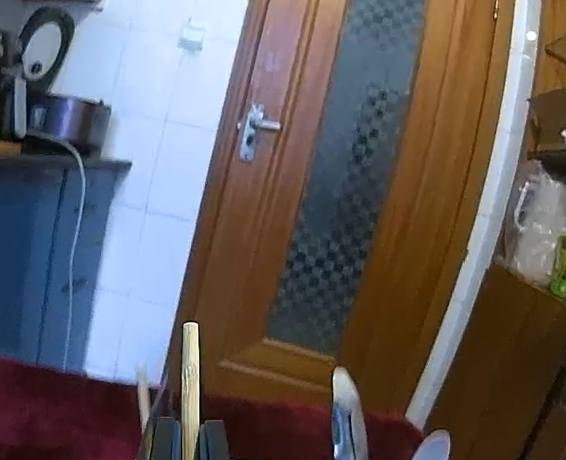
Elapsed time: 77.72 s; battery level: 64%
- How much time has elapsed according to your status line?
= The elapsed time is 77.72 s.
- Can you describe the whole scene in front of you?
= I see a tilted view of a room with a brown wooden door that has a dark checkered glass panel, next to a white tiled wall. On the left is a blue cabinet with a dark pot on its counter, and on the right are brown wooden surfaces with a clear plastic bag. A dark red surface runs along the bottom, with a light wooden stick and some other utensil-like items standing up in front of it.
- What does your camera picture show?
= It shows a kitchen-like room with a closed wooden door, a white tiled wall, a blue cabinet with a pot on top, and a dark red surface in the foreground.
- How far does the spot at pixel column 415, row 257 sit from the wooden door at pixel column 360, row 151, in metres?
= 0.38
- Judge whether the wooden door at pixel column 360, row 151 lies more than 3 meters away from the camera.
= No.
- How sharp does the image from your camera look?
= Slightly blurry and grainy.
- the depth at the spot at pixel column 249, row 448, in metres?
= 0.44
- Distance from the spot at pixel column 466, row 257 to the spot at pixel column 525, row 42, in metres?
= 0.79
